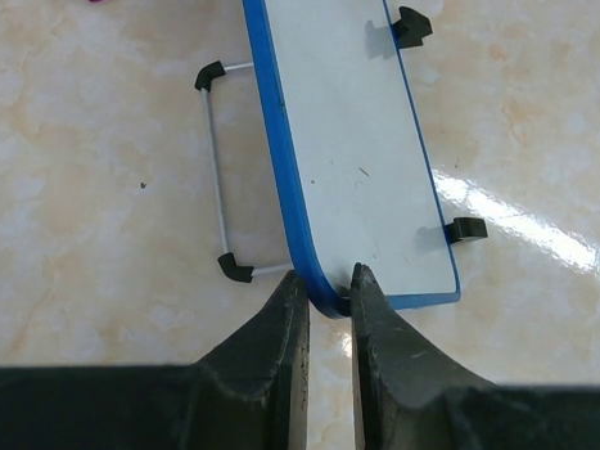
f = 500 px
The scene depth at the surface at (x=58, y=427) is 3.3 cm.
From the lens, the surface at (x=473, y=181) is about 34.3 cm away.
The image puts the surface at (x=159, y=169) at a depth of 35.3 cm.
